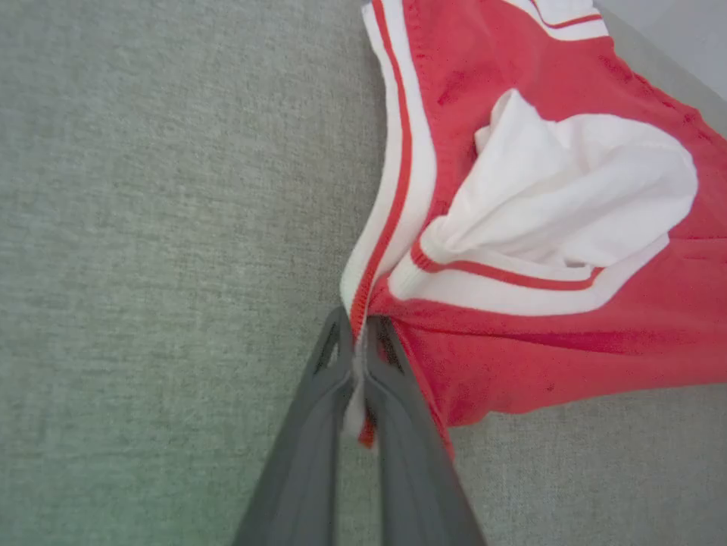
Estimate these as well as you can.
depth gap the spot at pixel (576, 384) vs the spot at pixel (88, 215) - 3.8 cm
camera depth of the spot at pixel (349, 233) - 12.6 cm
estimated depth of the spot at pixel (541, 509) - 14.2 cm
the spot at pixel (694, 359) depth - 16.8 cm
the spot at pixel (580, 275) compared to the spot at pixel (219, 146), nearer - the spot at pixel (219, 146)
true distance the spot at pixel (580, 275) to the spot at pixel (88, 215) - 16.4 cm
